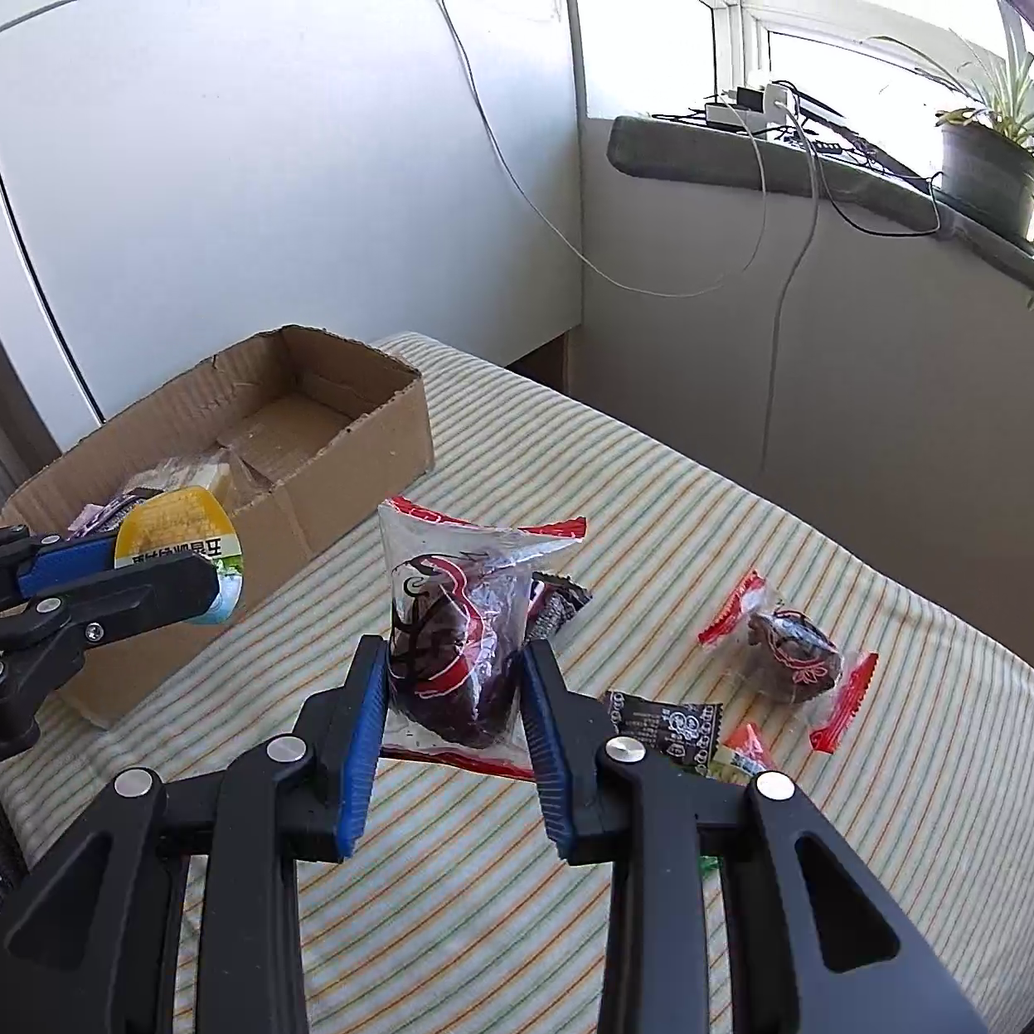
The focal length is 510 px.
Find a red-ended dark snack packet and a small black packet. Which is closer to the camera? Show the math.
Red-ended dark snack packet: at (460, 581), depth ≈ 10.8 cm
Small black packet: at (682, 731), depth ≈ 17.3 cm
Compare the depths: 10.8 < 17.3
Closer: red-ended dark snack packet
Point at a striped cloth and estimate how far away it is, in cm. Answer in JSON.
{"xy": [451, 949], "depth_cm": 13.3}
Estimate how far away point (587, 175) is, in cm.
52.9
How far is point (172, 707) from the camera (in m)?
0.21
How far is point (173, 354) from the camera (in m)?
0.34
